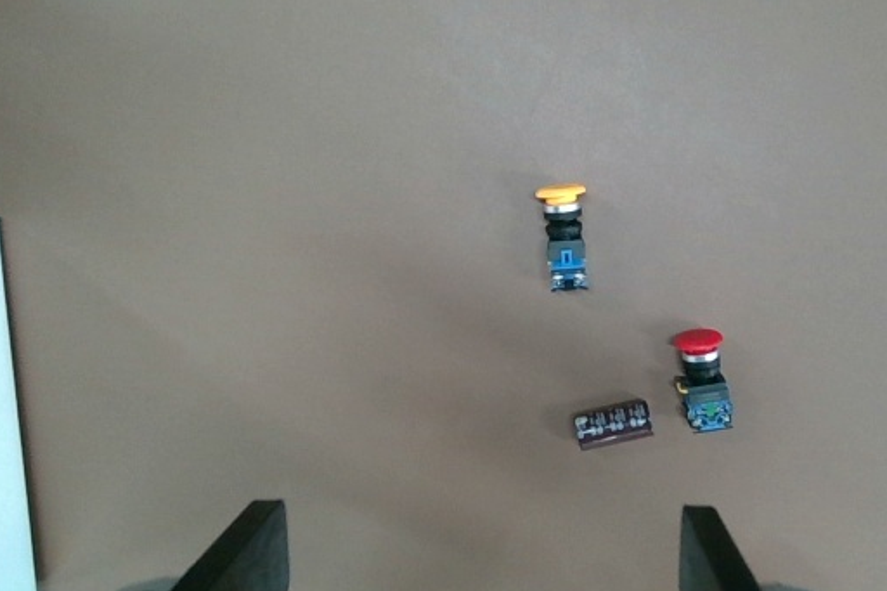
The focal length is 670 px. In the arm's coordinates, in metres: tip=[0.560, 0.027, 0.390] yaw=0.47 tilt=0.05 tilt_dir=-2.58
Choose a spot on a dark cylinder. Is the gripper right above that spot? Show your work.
Dark cylinder: pixel (614, 423)
Where the gripper would land: (538, 293)
Error right in the picture ≈ 0.061 m
Error up in the picture ≈ -0.104 m
Picture right, in the arm's axes = (cos(yaw), sin(yaw)) = (cos(0.47), sin(0.47)) = (0.892, 0.453)
Picture up, in the arm's axes = (-sin(yaw), cos(yaw)) = (-0.453, 0.892)
Move = error right * picture right + error up * picture up = 0.061 * (0.892, 0.453) + (-0.104) * (-0.453, 0.892) = (0.102, -0.065) m
New position = tip + move = (0.560, 0.027) + (0.102, -0.065) = (0.662, -0.038) m
Length of the move = sqrt(0.102^2 + (-0.065)^2) = 0.121 m
Lined up (within 0.02 m)? 0.121 >= 0.02, so no
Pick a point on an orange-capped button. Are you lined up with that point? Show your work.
Orange-capped button: pixel (563, 234)
Where the gripper would land: (538, 293)
Error right in the picture ≈ 0.022 m
Error up in the picture ≈ 0.050 m
Picture right, in the arm's axes = (cos(yaw), sin(yaw)) = (cos(0.47), sin(0.47)) = (0.892, 0.453)
Picture up, in the arm's axes = (-sin(yaw), cos(yaw)) = (-0.453, 0.892)
Move = error right * picture right + error up * picture up = 0.022 * (0.892, 0.453) + 0.050 * (-0.453, 0.892) = (-0.003, 0.055) m
New position = tip + move = (0.560, 0.027) + (-0.003, 0.055) = (0.557, 0.082) m
Length of the move = sqrt((-0.003)^2 + 0.055^2) = 0.055 m
Lined up (within 0.02 m)? 0.055 >= 0.02, so no
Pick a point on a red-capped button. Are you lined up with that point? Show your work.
Red-capped button: pixel (702, 376)
Where the gripper would land: (538, 293)
Error right in the picture ≈ 0.131 m
Error up in the picture ≈ -0.067 m
Picture right, in the arm's axes = (cos(yaw), sin(yaw)) = (cos(0.47), sin(0.47)) = (0.892, 0.453)
Picture up, in the arm's axes = (-sin(yaw), cos(yaw)) = (-0.453, 0.892)
Move = error right * picture right + error up * picture up = 0.131 * (0.892, 0.453) + (-0.067) * (-0.453, 0.892) = (0.147, 0.000) m
New position = tip + move = (0.560, 0.027) + (0.147, 0.000) = (0.707, 0.027) m
Length of the move = sqrt(0.147^2 + 0.000^2) = 0.147 m
Lined up (within 0.02 m)? 0.147 >= 0.02, so no
